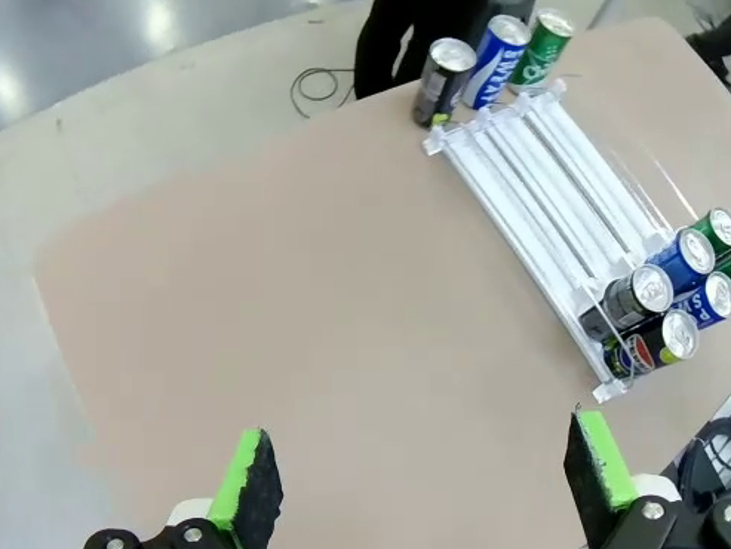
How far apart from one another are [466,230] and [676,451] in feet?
1.266

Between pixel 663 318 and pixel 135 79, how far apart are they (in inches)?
68.79

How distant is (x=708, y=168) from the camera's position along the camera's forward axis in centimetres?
75.5

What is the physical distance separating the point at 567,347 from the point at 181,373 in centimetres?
42.5

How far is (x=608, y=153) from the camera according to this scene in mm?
713

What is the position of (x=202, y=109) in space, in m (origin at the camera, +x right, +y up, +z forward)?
(-0.533, 0.539, 1.644)

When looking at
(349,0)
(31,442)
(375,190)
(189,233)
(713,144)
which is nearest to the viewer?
(189,233)

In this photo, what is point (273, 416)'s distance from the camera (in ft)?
1.673

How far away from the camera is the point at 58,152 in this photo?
1502mm

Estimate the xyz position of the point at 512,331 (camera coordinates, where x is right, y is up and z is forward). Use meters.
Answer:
(0.164, -0.064, 0.585)

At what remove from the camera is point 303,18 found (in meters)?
1.877

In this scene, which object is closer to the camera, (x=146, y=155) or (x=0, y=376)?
(x=0, y=376)

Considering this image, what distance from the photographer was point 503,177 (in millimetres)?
651

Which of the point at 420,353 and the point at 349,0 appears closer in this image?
the point at 420,353

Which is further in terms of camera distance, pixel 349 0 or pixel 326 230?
pixel 349 0

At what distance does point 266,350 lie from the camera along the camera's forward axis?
0.532 metres

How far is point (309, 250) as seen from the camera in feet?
1.900

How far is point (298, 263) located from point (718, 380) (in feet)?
1.887

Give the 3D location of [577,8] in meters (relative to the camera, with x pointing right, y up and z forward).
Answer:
(1.012, 1.290, 2.232)

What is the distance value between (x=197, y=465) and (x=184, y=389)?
0.076 m

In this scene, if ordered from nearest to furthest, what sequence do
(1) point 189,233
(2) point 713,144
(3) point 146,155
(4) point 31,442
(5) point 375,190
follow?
(1) point 189,233 → (5) point 375,190 → (2) point 713,144 → (4) point 31,442 → (3) point 146,155

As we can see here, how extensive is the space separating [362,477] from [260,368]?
14.8 cm

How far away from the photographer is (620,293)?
513mm
